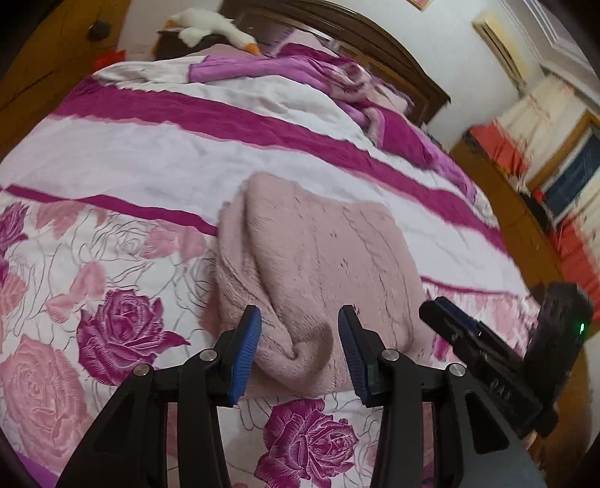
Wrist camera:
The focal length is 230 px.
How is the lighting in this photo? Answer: Indoor light, fairly dim at the edges
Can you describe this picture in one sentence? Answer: A black gripper with two fingers is held over a bed with a floral cover, where a folded pink knitted garment is lying.
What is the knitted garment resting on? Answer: The knitted garment is resting on the bed.
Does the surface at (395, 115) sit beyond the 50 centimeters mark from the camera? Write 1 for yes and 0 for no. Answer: 1
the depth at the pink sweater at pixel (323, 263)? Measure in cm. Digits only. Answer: 19.0
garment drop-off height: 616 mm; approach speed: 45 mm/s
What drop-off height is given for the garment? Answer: The garment drop-off height is 616 mm.
